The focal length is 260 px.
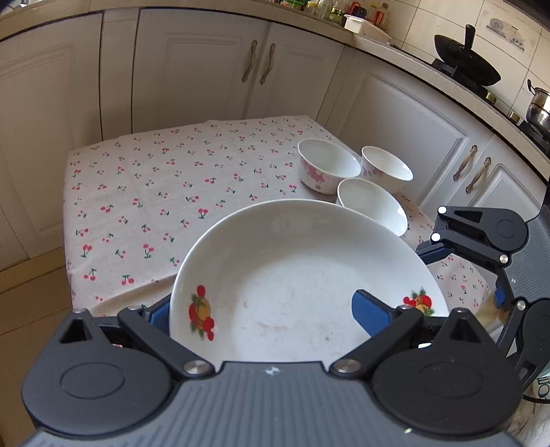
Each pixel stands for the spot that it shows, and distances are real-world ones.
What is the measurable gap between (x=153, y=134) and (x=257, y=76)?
18.72 inches

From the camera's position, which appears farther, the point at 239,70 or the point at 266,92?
the point at 266,92

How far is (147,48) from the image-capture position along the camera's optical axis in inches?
17.65

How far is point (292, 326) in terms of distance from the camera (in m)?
0.16

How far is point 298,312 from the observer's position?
0.16 meters

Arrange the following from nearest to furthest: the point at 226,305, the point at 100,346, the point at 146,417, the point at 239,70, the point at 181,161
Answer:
the point at 146,417 < the point at 100,346 < the point at 226,305 < the point at 181,161 < the point at 239,70

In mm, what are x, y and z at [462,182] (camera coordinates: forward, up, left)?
(651, 159, -619)

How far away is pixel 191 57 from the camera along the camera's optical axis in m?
0.54

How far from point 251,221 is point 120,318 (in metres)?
0.11

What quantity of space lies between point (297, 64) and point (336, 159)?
55.9cm

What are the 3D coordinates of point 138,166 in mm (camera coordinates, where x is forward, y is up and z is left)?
(338, 96, 200)

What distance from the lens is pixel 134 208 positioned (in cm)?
29.0

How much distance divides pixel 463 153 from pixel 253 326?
0.84 metres

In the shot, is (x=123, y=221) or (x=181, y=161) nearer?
(x=123, y=221)

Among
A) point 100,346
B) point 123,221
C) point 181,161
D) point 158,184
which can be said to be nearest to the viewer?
point 100,346

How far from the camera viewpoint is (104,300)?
0.662 ft

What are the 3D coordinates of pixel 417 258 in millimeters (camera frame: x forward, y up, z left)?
(173, -21, -112)

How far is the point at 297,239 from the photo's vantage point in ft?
0.62

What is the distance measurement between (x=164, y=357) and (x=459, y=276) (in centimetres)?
46.9

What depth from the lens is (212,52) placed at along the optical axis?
1.850 ft

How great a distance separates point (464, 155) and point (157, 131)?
0.85 metres

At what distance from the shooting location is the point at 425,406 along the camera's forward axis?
39mm

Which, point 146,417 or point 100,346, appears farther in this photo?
point 100,346
